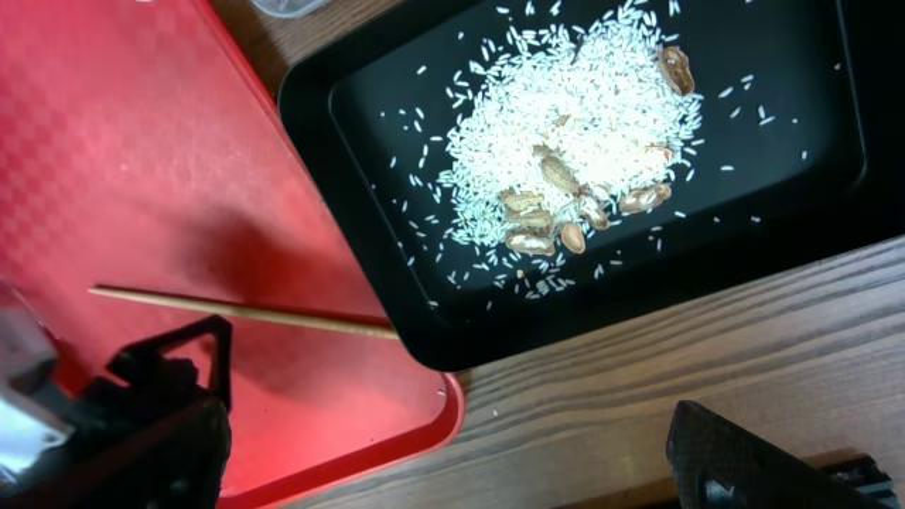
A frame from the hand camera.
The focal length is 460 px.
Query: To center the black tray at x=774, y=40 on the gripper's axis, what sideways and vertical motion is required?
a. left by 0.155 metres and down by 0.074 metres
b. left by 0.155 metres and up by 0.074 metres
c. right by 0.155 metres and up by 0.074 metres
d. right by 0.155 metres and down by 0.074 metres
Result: c
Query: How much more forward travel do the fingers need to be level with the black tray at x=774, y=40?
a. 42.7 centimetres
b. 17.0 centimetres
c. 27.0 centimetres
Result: b
